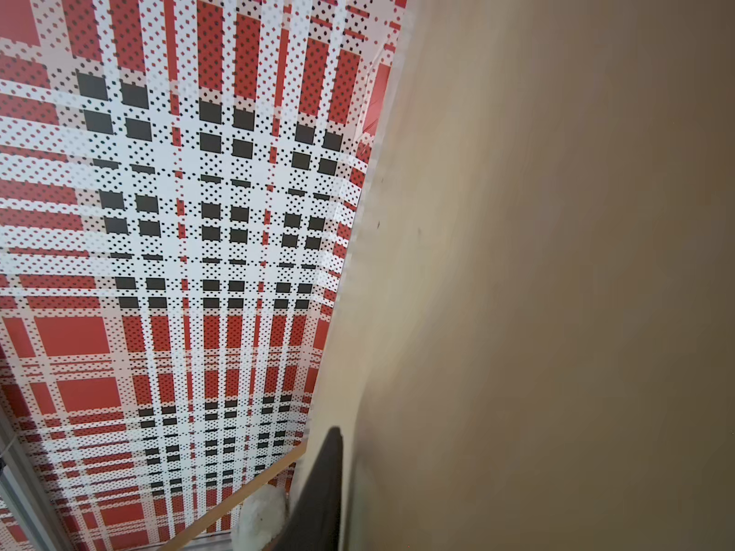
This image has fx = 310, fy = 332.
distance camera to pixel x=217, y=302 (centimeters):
46.3
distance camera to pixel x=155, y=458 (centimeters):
59.5
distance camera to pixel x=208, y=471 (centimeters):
67.0
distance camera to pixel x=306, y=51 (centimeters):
31.9
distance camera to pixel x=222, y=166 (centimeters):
36.4
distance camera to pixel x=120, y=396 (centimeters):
49.5
